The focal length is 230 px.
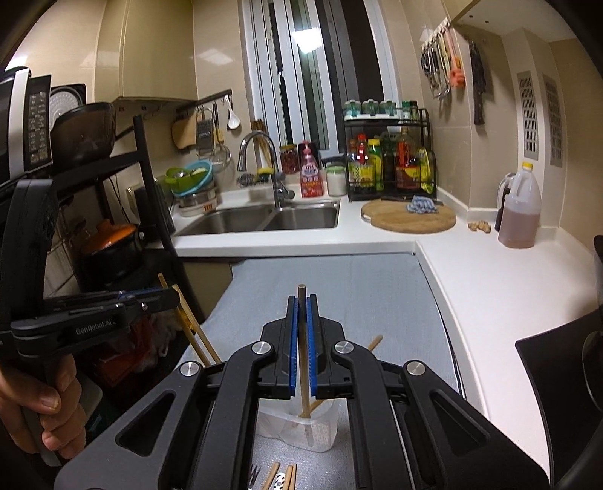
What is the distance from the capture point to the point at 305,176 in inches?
42.36

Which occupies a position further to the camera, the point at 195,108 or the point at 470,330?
the point at 195,108

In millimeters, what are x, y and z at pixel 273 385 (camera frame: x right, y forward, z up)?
(-9, 65, -45)

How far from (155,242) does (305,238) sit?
0.643 meters

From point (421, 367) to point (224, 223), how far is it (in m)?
1.229

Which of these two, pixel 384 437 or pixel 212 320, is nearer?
pixel 384 437

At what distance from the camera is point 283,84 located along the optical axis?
3.426 feet

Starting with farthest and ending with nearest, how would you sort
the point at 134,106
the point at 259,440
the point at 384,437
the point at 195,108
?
the point at 195,108, the point at 134,106, the point at 259,440, the point at 384,437

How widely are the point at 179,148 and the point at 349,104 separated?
983 millimetres

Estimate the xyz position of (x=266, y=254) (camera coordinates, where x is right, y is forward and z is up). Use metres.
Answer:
(-0.106, 0.701, -0.022)

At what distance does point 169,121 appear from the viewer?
3.514 feet

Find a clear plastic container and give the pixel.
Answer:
(302, 430)

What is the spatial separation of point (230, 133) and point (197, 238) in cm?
64.7

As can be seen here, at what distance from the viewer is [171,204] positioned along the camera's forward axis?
1.105 m

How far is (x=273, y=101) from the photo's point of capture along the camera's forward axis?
3.647 feet

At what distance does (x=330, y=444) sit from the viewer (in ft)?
0.692

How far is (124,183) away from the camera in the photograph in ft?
2.726

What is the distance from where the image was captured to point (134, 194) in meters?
0.789
